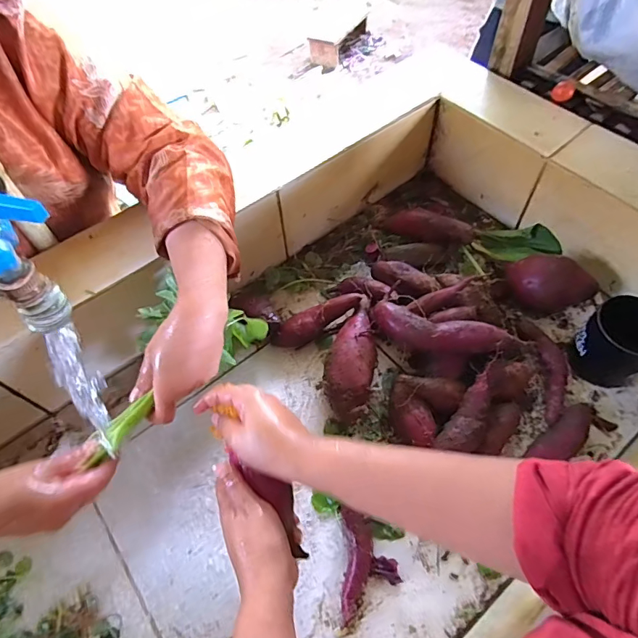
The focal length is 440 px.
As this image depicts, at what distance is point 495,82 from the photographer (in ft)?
2.298

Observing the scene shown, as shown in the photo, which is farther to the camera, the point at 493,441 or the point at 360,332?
the point at 360,332

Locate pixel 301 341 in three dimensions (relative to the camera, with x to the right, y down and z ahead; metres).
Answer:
(-0.024, 0.031, 0.615)

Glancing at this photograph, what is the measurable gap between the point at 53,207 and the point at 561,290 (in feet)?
2.145

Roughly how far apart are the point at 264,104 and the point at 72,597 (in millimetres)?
2554

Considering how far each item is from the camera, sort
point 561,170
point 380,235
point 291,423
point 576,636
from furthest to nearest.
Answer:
point 380,235
point 561,170
point 291,423
point 576,636

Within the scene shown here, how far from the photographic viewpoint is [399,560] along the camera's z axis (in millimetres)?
478

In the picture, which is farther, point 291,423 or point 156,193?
point 156,193

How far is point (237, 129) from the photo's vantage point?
253.6cm

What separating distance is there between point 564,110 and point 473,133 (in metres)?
0.125

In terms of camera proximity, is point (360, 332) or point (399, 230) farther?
point (399, 230)

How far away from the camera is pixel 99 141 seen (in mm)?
493

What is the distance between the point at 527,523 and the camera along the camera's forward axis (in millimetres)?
284

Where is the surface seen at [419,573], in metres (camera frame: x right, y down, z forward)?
(0.107, 0.270, 0.472)

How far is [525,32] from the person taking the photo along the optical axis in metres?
0.633

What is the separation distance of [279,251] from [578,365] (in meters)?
0.449

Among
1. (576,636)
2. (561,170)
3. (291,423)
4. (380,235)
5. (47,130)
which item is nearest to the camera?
(576,636)

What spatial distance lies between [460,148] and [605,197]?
0.235m

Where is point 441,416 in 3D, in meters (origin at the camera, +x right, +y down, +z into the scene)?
(0.146, 0.116, 0.527)

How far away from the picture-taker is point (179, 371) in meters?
0.438

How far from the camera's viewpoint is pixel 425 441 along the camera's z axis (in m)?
0.508

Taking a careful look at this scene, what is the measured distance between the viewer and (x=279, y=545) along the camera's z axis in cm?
36.9

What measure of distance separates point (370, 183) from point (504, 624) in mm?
604
